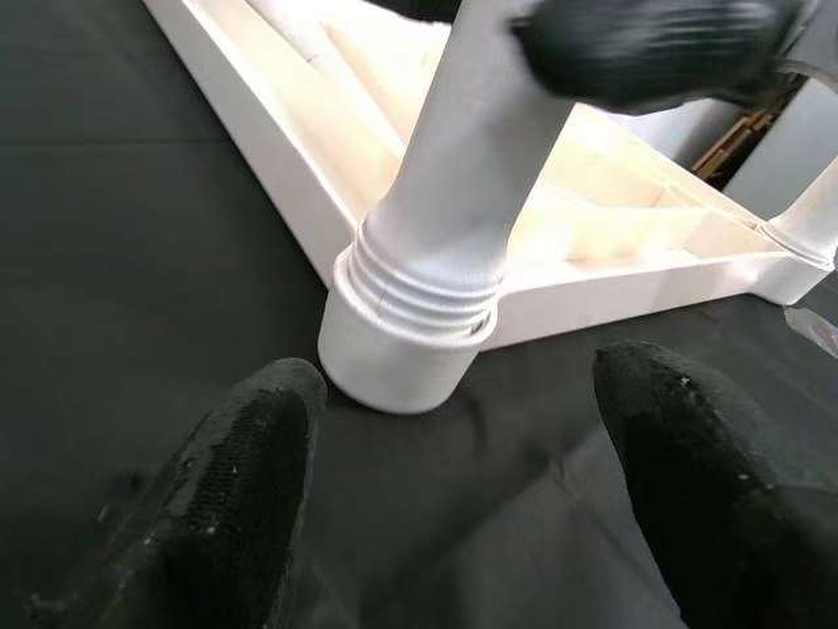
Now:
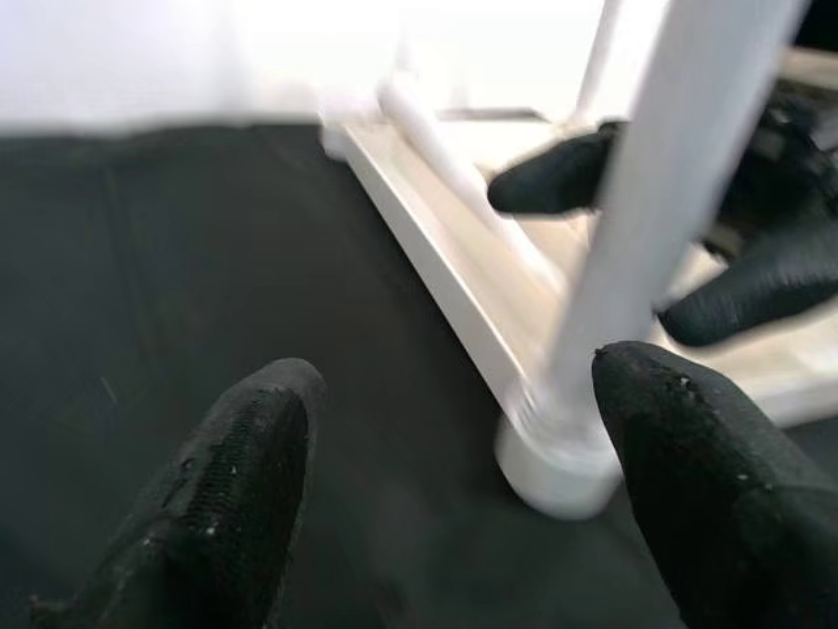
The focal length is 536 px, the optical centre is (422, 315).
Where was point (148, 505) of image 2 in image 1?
on the gripper
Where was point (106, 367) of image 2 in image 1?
out of view
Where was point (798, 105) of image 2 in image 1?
out of view
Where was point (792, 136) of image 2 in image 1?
out of view
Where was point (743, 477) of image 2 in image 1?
on the gripper
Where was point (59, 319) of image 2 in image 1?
out of view
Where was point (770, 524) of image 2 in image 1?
on the gripper
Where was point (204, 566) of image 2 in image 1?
on the gripper
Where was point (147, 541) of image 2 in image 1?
on the gripper
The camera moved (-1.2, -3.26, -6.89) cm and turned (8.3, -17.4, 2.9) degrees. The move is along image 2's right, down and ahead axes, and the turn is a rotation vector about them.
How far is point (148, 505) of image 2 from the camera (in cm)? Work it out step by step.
Same point in image 1: it moves with the camera, so can't triangulate
Depth by eye ≈ 6.2 cm
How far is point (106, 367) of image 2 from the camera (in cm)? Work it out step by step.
Same point in image 1: out of view, so can't triangulate
Depth by eye ≈ 29.8 cm
